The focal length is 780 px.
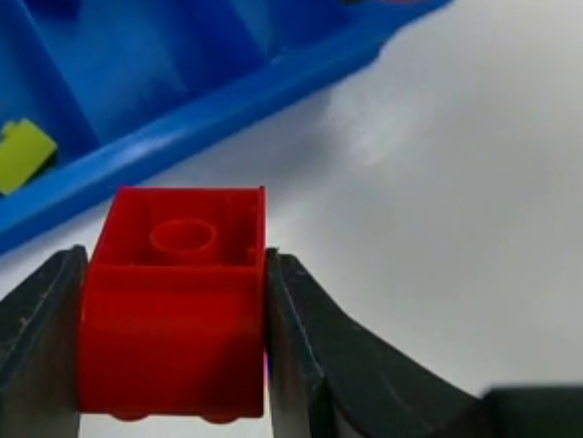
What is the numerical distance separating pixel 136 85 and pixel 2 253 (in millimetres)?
104

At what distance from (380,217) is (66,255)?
0.28 metres

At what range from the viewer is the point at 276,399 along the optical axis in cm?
11.6

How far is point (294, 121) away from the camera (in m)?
0.41

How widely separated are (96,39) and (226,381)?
0.29m

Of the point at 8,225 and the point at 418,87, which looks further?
the point at 418,87

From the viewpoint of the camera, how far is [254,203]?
0.16 meters

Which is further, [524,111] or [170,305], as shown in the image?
[524,111]

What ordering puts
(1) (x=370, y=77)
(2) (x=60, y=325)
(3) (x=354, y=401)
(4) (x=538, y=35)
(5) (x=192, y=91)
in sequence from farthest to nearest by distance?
(4) (x=538, y=35) → (1) (x=370, y=77) → (5) (x=192, y=91) → (2) (x=60, y=325) → (3) (x=354, y=401)

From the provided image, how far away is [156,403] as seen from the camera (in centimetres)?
13.0

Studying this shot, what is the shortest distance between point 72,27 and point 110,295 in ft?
0.91

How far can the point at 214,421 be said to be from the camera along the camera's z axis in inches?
5.25

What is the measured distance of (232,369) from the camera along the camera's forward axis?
130 mm

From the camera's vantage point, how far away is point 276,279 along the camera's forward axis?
12.6cm

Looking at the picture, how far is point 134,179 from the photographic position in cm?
36.0

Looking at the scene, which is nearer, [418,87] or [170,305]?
[170,305]

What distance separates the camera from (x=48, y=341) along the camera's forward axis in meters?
0.10

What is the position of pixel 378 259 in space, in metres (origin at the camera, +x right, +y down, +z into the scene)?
(0.043, 0.020, 0.405)

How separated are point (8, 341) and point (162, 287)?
0.04 meters

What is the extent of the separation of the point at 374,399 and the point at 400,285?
0.33 m

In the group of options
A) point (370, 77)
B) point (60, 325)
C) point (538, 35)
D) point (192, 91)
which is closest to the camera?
point (60, 325)

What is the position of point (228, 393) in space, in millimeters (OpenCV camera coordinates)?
(-11, 28, 130)

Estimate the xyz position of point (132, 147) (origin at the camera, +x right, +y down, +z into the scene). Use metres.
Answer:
(-0.061, -0.027, 0.294)
